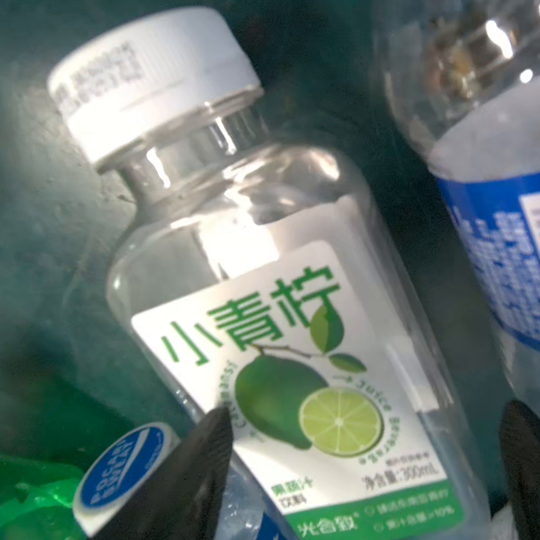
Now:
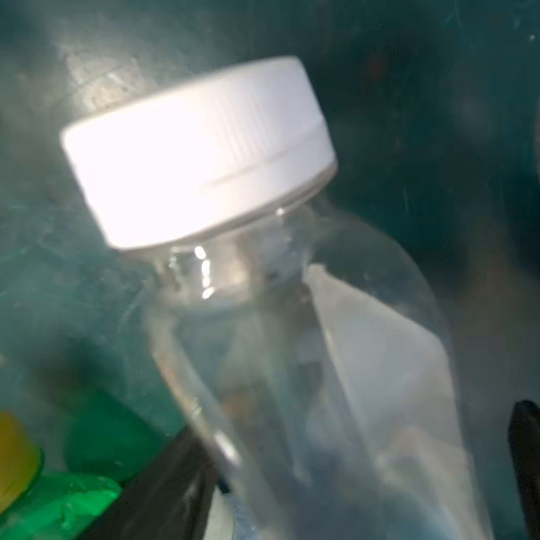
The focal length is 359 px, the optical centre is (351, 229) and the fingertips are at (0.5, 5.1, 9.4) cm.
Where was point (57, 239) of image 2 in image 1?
out of view
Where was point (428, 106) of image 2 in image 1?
[310, 62]
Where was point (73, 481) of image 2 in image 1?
[34, 466]
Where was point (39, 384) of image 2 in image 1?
out of view
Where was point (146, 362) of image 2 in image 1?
[93, 342]
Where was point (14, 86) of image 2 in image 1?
out of view
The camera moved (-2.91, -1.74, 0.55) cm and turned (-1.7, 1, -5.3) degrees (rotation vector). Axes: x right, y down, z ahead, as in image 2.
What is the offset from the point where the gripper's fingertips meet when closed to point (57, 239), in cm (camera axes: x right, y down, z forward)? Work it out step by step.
Match in image 1: out of view, so can't triangulate
Depth by eye ≈ 10.9 cm
Right of the camera = (x − centre x) × depth / focal length = (57 − 351) × 10.9 / 359 = -8.9 cm
Down from the camera = (y − centre y) × depth / focal length = (239 − 229) × 10.9 / 359 = 0.3 cm
From the fingertips = (right, down, depth) − fingertips = (-8.9, 0.3, 10.9) − (0.5, 5.1, 9.4) = (-9.4, -4.8, 1.5) cm
Would the fingertips close on that exact spot? no
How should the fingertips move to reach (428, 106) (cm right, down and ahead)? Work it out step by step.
Match in image 1: (310, 62)
Lens distortion: small
With the camera's turn undone = (310, 62) rotated by (1.7, -1, 5.3) degrees = (319, 45)
Shift in x = 319 − 428 = -109 px
Pixels from centre = 319 − 351 = -32 px
Depth = (focal length × move right − pixels from centre × move ahead) / shift = (359 × (-2.91) − (-32) × 0.55) / (-109) = (-1044.69 − (-17.6)) / (-109) = -1027.09 / (-109) = 9.4 cm
Right of the camera ≈ 2.0 cm
Down from the camera ≈ -3.0 cm
From the fingertips = (right, down, depth) − fingertips = (2.0, -3.0, 9.4) − (0.5, 5.1, 9.4) = (1.5, -8.1, 0.0) cm
Would the fingertips close on that exact spot? no
